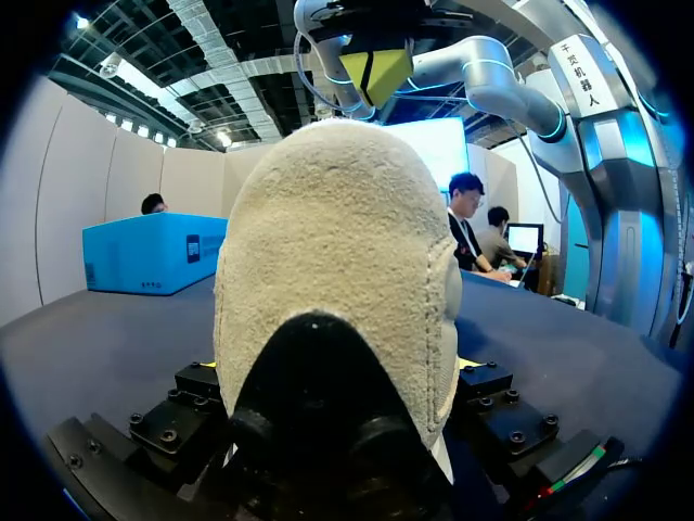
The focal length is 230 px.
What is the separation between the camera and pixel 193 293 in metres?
0.329

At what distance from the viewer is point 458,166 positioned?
1.499 meters

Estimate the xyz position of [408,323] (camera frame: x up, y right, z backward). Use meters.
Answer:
(-0.013, 0.014, -0.049)

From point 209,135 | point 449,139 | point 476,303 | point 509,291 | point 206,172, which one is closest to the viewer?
point 476,303

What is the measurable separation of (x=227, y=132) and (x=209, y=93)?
4.545 ft

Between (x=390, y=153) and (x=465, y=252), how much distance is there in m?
1.447

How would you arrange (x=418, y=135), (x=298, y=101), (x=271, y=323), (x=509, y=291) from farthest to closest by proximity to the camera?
1. (x=298, y=101)
2. (x=418, y=135)
3. (x=509, y=291)
4. (x=271, y=323)

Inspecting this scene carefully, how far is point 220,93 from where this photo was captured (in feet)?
9.661

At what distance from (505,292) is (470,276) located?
0.139 meters

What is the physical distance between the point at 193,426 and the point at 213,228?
1.810 feet

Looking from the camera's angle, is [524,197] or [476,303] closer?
[476,303]

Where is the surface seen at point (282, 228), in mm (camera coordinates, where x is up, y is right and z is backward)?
(9, -15, -51)

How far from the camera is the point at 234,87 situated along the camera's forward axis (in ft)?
8.571

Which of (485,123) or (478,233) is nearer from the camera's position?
(478,233)

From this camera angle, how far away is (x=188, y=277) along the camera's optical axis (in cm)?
37.2

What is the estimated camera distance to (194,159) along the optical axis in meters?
2.045

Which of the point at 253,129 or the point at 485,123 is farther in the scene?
the point at 253,129

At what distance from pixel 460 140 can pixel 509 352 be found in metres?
1.835

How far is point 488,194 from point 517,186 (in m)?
0.833

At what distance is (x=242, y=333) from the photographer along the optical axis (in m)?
0.051

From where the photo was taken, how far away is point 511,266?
5.285ft

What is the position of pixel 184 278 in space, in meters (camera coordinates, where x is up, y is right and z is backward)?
(-0.025, -0.305, -0.359)

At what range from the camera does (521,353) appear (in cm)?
14.6
